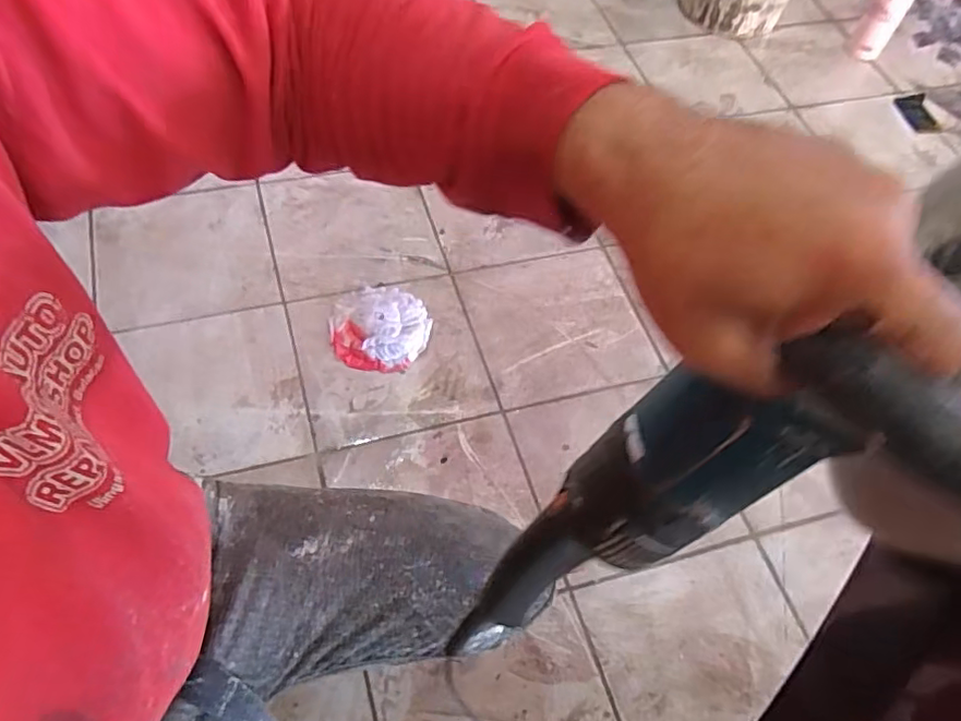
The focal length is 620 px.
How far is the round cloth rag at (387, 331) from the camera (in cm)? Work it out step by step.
Opposite edges: (329, 331), (432, 331)
Actual size ~ 17.2 cm
Apparent size = 432 - 329 = 103 px
Depth = focal length * actual size / apparent size = 620 * 17.2 / 103 = 103.5 cm
